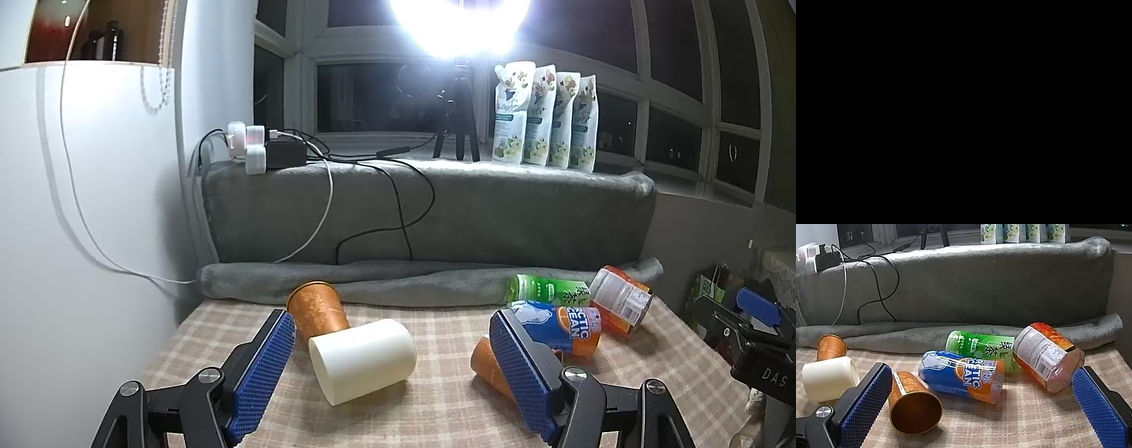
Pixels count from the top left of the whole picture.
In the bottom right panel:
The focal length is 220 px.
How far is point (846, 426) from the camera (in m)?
0.061
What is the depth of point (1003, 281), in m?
0.433
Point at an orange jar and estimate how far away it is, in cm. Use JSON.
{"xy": [1047, 357], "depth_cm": 29.3}
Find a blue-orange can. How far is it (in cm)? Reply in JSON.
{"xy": [962, 377], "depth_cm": 29.5}
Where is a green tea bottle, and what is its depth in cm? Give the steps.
Location: (983, 348)
Edge pixels: (945, 346), (1012, 354)
Size in the image = sqrt((1012 - 945)**2 + (354 - 346)**2) = 67 px
Physical size ~ 11.5 cm
Distance from the camera = focal length * physical size / size in the image = 220 * 11.5 / 67 = 37.8 cm
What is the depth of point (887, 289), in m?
0.452
